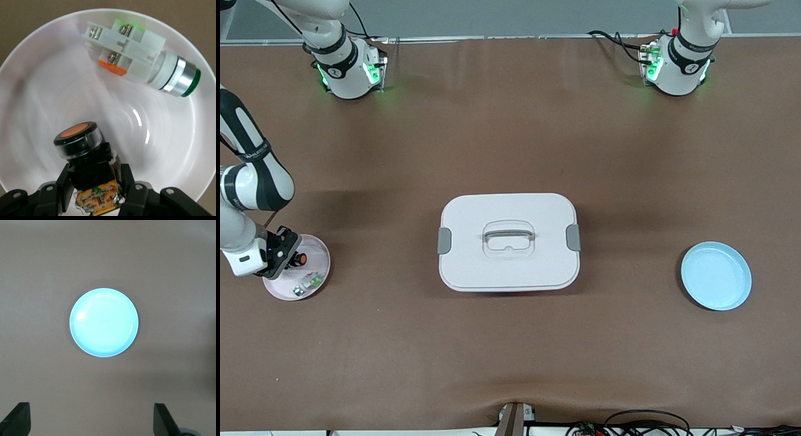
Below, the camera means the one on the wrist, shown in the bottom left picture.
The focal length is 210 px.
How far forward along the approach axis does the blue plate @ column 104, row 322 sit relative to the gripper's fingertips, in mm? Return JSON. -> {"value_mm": 419}
